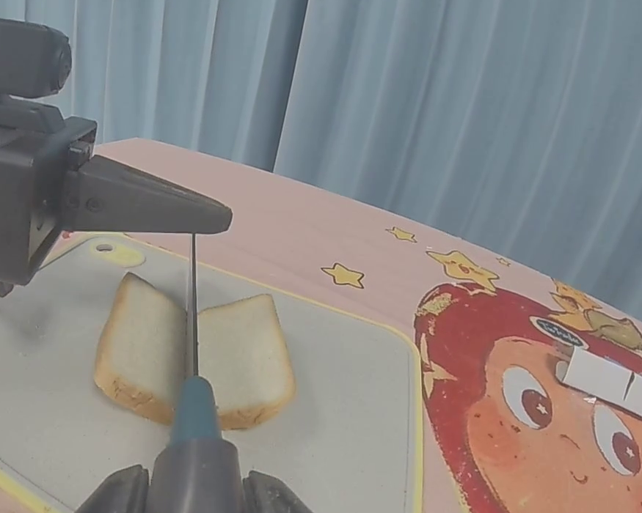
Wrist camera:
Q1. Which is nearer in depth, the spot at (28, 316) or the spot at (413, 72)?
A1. the spot at (28, 316)

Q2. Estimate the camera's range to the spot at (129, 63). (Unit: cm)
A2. approx. 108.8 cm

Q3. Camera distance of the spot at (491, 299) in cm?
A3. approx. 36.5 cm

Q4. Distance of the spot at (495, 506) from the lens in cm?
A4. approx. 16.2 cm

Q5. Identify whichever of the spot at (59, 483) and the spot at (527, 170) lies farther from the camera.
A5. the spot at (527, 170)

